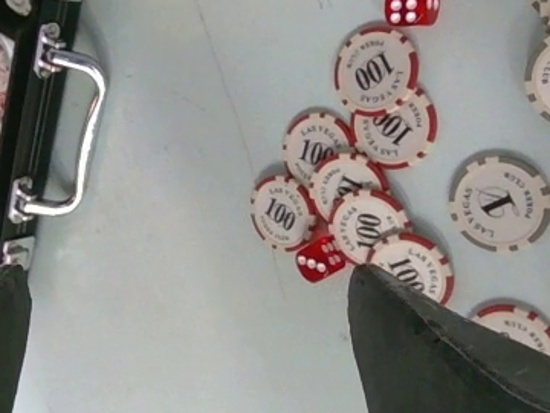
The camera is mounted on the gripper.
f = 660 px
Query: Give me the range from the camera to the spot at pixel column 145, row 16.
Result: 37.5 cm
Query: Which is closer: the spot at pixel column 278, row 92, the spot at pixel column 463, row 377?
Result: the spot at pixel column 463, row 377
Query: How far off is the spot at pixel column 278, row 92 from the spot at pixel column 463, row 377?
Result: 25.8 cm
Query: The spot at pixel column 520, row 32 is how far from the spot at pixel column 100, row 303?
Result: 30.5 cm
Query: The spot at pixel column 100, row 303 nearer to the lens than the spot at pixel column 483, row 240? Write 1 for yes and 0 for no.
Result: 0
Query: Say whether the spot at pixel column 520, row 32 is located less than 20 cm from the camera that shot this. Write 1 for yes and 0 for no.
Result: 0
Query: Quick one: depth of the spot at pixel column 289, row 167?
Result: 33.5 cm
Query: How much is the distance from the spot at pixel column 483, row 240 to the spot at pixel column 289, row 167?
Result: 9.8 cm
